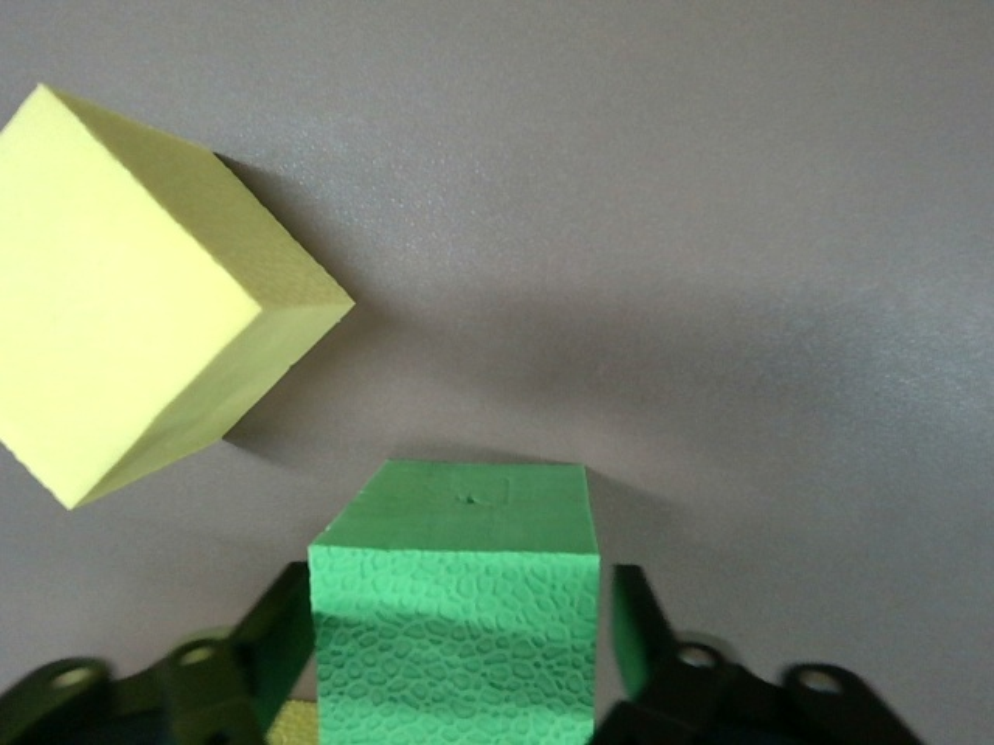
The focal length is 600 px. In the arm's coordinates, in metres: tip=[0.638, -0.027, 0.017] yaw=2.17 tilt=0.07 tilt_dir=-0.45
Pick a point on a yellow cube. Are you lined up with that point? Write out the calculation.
Yellow cube: pixel (132, 294)
Where the gripper would land: (464, 606)
Error right in the picture ≈ -0.059 m
Error up in the picture ≈ 0.085 m
Picture right, in the arm's axes = (cos(yaw), sin(yaw)) = (cos(2.17), sin(2.17)) = (-0.564, 0.826)
Picture up, in the arm's axes = (-sin(yaw), cos(yaw)) = (-0.826, -0.564)
Move = error right × picture right + error up × picture up = -0.059 × (-0.564, 0.826) + 0.085 × (-0.826, -0.564) = (-0.037, -0.097) m
Goal = tip + move = (0.638, -0.027) + (-0.037, -0.097) = (0.601, -0.124) m
Distance to move = √((-0.037)² + (-0.097)²) = 0.104 m
Lined up (within 0.02 m)? 0.104 ≥ 0.02, so no
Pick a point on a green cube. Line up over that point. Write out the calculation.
Green cube: pixel (455, 607)
Where the gripper would land: (464, 606)
Error right in the picture ≈ 0.004 m
Error up in the picture ≈ 0.020 m
Picture right, in the arm's axes = (cos(yaw), sin(yaw)) = (cos(2.17), sin(2.17)) = (-0.564, 0.826)
Picture up, in the arm's axes = (-sin(yaw), cos(yaw)) = (-0.826, -0.564)
Move = error right × picture right + error up × picture up = 0.004 × (-0.564, 0.826) + 0.020 × (-0.826, -0.564) = (-0.019, -0.008) m
Goal = tip + move = (0.638, -0.027) + (-0.019, -0.008) = (0.619, -0.035) m
Distance to move = √((-0.019)² + (-0.008)²) = 0.021 m
Lined up before the move (within 0.02 m)? 0.021 ≥ 0.02, so no
